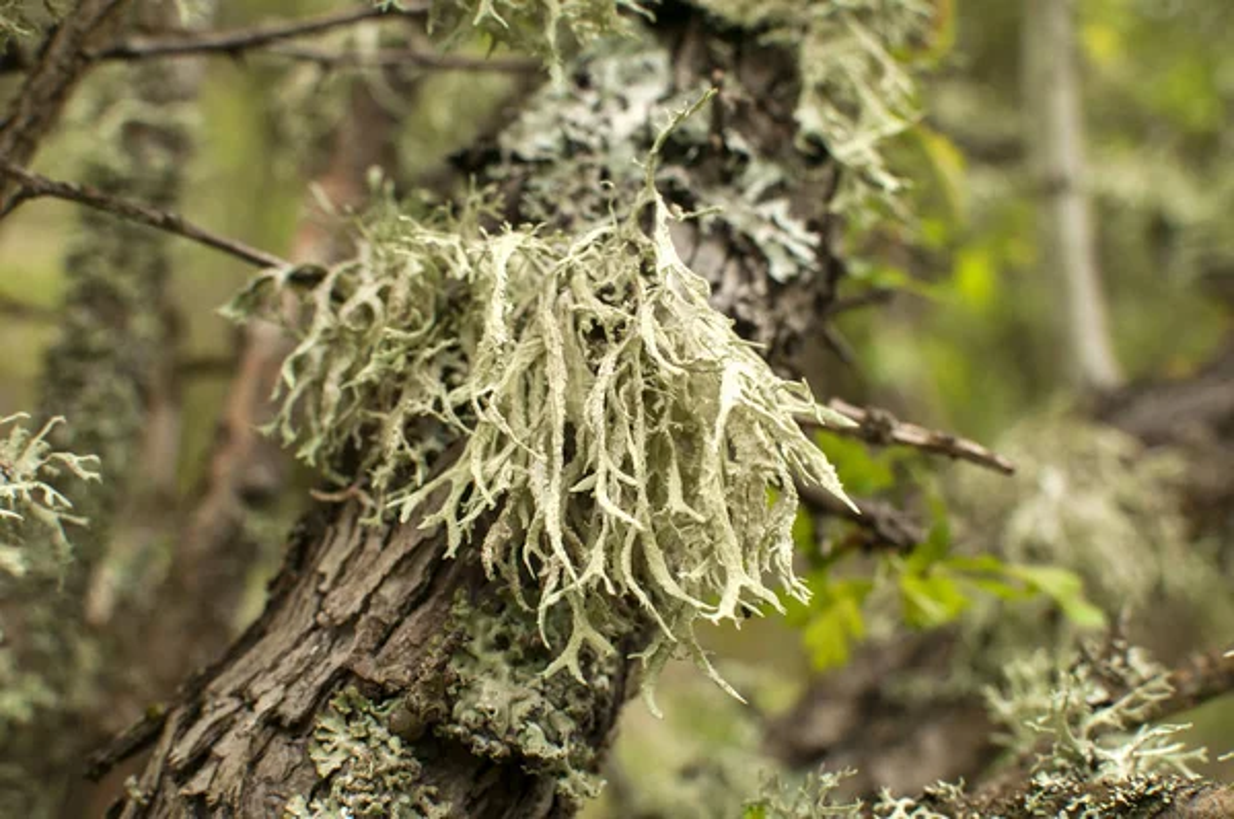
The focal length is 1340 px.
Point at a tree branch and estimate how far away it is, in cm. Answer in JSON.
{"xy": [910, 437], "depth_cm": 20.9}
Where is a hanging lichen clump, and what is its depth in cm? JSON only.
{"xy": [558, 416], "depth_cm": 16.9}
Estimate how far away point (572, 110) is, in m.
0.21
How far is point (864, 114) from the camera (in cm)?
22.7
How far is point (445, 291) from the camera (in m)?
0.19
